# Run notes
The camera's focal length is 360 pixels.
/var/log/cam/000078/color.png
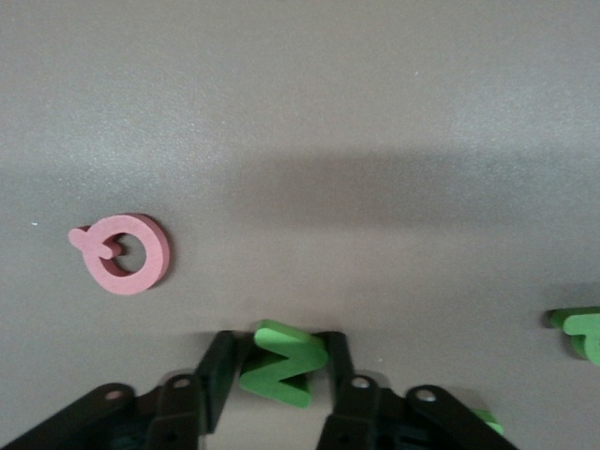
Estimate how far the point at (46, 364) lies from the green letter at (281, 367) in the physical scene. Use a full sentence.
In the real scene, the green letter at (281, 367) and the point at (46, 364) are separated by 10.4 centimetres, point to point.
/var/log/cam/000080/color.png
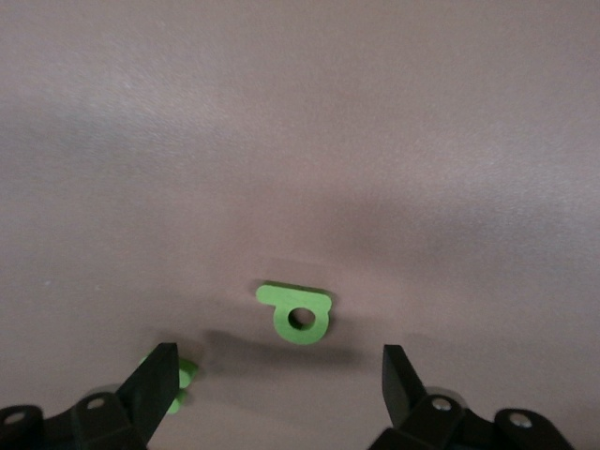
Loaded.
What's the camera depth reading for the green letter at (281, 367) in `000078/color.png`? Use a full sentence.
Measured from the camera, the green letter at (281, 367) in `000078/color.png` is 14.8 centimetres away.
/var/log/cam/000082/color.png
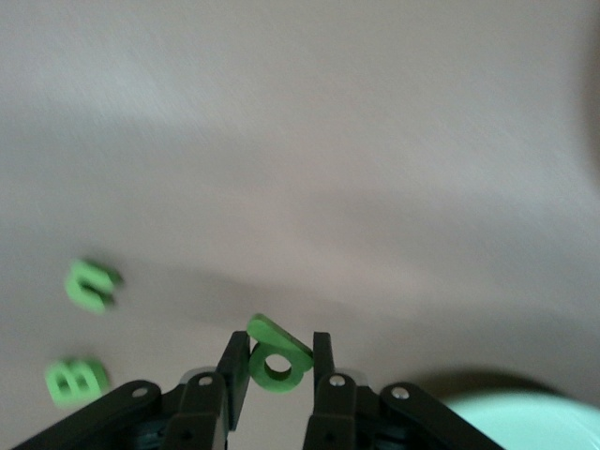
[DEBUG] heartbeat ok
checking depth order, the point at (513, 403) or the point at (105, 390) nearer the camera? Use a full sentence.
Of the two, the point at (513, 403) and the point at (105, 390), the one nearest the camera is the point at (513, 403).
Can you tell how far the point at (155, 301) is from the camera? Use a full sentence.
Measured from the camera, the point at (155, 301) is 21.2 centimetres away.
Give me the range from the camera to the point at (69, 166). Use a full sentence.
The point at (69, 166) sits 19.9 centimetres from the camera.
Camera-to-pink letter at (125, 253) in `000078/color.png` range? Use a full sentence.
The pink letter at (125, 253) in `000078/color.png` lies at roughly 14.9 centimetres from the camera.
